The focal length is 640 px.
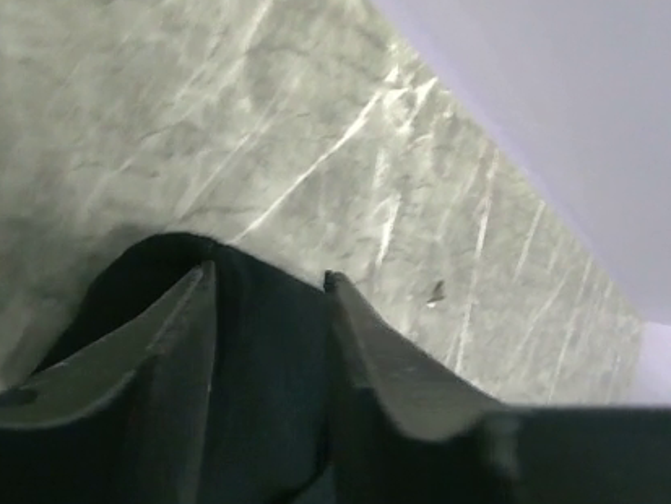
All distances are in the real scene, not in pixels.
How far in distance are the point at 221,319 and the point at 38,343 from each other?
0.183 ft

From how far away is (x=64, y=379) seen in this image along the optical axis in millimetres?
82

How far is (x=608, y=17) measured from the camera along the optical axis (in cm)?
20.9

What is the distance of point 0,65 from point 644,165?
0.30 metres

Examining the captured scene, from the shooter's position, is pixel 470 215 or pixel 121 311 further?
pixel 470 215

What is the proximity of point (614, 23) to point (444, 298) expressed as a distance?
0.16 metres

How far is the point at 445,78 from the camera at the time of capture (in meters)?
0.29

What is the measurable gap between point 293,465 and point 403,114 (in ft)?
0.47

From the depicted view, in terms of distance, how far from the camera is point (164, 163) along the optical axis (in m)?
0.17

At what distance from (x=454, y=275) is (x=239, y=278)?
164mm

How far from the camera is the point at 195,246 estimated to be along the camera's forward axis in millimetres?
179

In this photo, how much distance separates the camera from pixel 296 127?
0.21 metres

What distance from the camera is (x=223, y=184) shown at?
0.615 feet

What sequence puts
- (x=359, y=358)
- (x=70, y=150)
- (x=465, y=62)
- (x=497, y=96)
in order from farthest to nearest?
1. (x=497, y=96)
2. (x=465, y=62)
3. (x=70, y=150)
4. (x=359, y=358)

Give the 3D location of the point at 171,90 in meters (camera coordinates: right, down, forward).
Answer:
(-0.044, -0.043, 0.166)

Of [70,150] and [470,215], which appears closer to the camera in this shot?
[70,150]

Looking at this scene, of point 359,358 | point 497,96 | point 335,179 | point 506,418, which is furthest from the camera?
point 497,96

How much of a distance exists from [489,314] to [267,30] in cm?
24.1

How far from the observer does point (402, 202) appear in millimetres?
276

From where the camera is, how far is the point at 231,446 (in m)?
0.20

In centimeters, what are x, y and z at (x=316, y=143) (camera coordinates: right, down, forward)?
(-0.7, -3.8, 22.1)

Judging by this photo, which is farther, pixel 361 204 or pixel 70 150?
pixel 361 204

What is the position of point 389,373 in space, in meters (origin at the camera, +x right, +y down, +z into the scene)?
(0.007, 0.016, 0.088)
